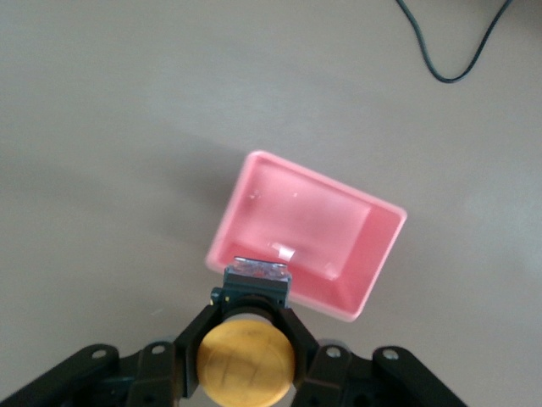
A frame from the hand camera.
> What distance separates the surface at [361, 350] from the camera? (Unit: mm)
377 millimeters.
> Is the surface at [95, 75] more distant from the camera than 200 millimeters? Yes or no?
Yes.
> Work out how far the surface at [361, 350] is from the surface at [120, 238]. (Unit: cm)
29.8 centimeters.
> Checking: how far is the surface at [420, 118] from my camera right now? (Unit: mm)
335 millimeters.
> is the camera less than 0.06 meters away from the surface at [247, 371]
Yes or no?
No.
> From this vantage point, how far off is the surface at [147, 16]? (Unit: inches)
12.4 inches.
